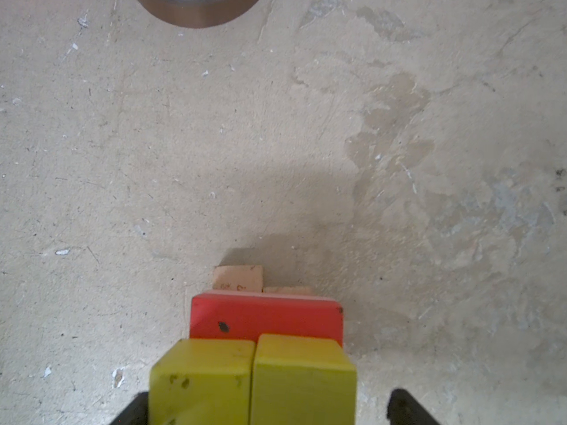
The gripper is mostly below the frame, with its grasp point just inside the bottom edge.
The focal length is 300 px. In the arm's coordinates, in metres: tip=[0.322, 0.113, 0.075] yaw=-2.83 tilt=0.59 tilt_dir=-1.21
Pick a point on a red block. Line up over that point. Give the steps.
Red block: pixel (228, 314)
Where the gripper would land: (267, 410)
Gap right in the image ≈ -0.016 m
Gap up in the image ≈ 0.025 m
Image right, in the arm's axes = (cos(yaw), sin(yaw)) = (cos(-2.83), sin(-2.83)) = (-0.952, -0.307)
Image up, in the arm's axes = (-sin(yaw), cos(yaw)) = (0.307, -0.952)
Move = gap right × image right + gap up × image up = -0.016 × (-0.952, -0.307) + 0.025 × (0.307, -0.952) = (0.023, -0.019) m
Target = tip + move = (0.322, 0.113) + (0.023, -0.019) = (0.345, 0.094) m
Length of the move = √(0.023² + (-0.019)²) = 0.030 m
Lined up before moving (within 0.02 m)? 0.030 ≥ 0.02, so no
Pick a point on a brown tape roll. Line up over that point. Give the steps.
Brown tape roll: pixel (184, 9)
Where the gripper would land: (267, 410)
Gap right in the image ≈ -0.047 m
Gap up in the image ≈ 0.177 m
Image right, in the arm's axes = (cos(yaw), sin(yaw)) = (cos(-2.83), sin(-2.83)) = (-0.952, -0.307)
Image up, in the arm's axes = (-sin(yaw), cos(yaw)) = (0.307, -0.952)
Move = gap right × image right + gap up × image up = -0.047 × (-0.952, -0.307) + 0.177 × (0.307, -0.952) = (0.099, -0.154) m
Target = tip + move = (0.322, 0.113) + (0.099, -0.154) = (0.421, -0.041) m
Length of the move = √(0.099² + (-0.154)²) = 0.183 m
Lined up before moving (within 0.02 m)? 0.183 ≥ 0.02, so no
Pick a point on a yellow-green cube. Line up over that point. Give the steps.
Yellow-green cube: pixel (199, 398)
Where the gripper would land: (267, 410)
Gap right in the image ≈ -0.019 m
Gap up in the image ≈ 0.006 m
Image right, in the arm's axes = (cos(yaw), sin(yaw)) = (cos(-2.83), sin(-2.83)) = (-0.952, -0.307)
Image up, in the arm's axes = (-sin(yaw), cos(yaw)) = (0.307, -0.952)
Move = gap right × image right + gap up × image up = -0.019 × (-0.952, -0.307) + 0.006 × (0.307, -0.952) = (0.020, 0.000) m
Target = tip + move = (0.322, 0.113) + (0.020, 0.000) = (0.342, 0.113) m
Length of the move = √(0.020² + 0.000²) = 0.02000 m
Lined up before moving (within 0.02 m)? 0.02000 ≥ 0.02, so no
